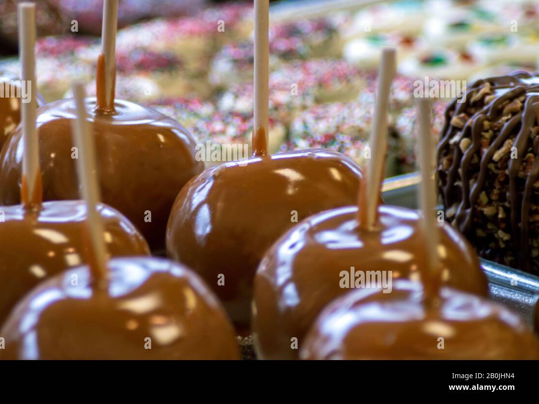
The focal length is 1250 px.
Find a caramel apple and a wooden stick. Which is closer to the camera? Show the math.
Caramel apple: pixel (253, 195), depth ~ 54.7 cm
Wooden stick: pixel (90, 189), depth ~ 44.1 cm
Compare the depths: 44.1 < 54.7
Answer: wooden stick
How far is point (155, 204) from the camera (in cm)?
59.6
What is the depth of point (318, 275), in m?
0.481
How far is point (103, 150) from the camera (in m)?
0.579
